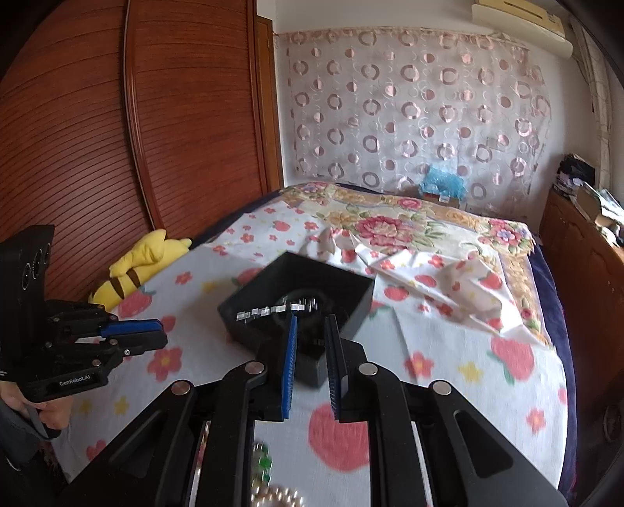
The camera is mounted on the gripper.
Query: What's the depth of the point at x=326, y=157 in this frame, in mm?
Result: 2063 millimetres from the camera.
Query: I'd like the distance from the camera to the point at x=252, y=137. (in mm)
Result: It's about 1157 millimetres away.
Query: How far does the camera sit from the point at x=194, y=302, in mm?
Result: Somewhere near 333 millimetres.
